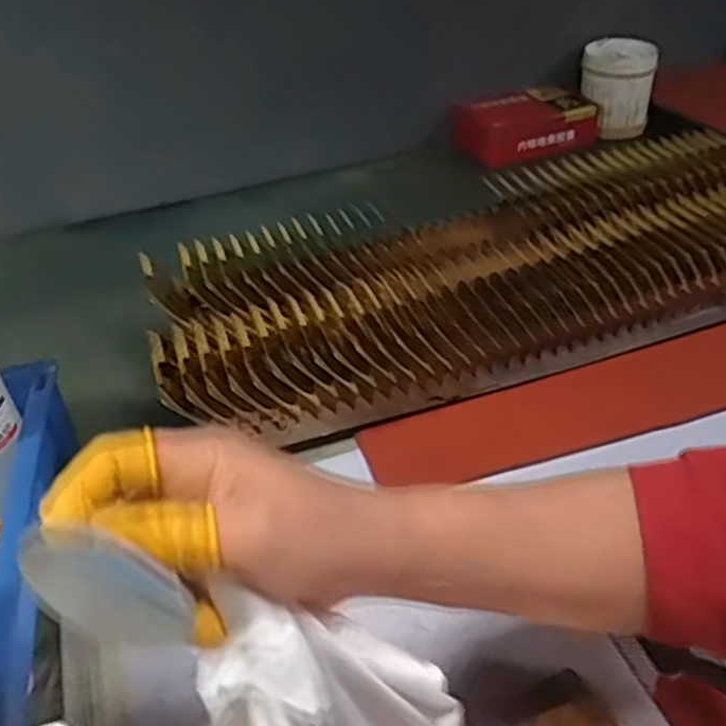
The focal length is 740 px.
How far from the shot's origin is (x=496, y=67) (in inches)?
39.79

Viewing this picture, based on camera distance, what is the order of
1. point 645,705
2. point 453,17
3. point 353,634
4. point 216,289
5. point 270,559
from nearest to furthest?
1. point 270,559
2. point 353,634
3. point 645,705
4. point 216,289
5. point 453,17

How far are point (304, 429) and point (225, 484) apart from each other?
0.282m

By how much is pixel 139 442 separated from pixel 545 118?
2.647 feet

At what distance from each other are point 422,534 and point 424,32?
932 millimetres

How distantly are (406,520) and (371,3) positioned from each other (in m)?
0.942

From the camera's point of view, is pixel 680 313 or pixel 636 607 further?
pixel 680 313

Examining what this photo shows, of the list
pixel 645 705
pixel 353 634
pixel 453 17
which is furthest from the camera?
pixel 453 17

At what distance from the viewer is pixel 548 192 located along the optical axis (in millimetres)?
667

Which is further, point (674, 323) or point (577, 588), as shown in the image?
point (674, 323)

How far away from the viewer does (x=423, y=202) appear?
92.7 centimetres

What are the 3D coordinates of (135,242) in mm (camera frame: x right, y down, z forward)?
(-271, -145, 897)

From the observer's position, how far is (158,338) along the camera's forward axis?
52.5 cm

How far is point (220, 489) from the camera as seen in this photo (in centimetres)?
26.3

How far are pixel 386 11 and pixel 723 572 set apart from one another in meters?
0.955

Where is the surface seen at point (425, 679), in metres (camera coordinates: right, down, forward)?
(0.025, 0.125, 0.294)

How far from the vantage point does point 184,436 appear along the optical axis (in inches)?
10.72

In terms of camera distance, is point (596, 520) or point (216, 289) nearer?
point (596, 520)

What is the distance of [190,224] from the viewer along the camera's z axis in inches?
35.53

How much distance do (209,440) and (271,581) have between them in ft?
0.179

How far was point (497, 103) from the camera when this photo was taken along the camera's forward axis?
38.00 inches

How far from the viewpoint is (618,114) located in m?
0.960

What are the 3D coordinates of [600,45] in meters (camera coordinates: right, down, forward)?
(0.312, -0.418, 0.945)
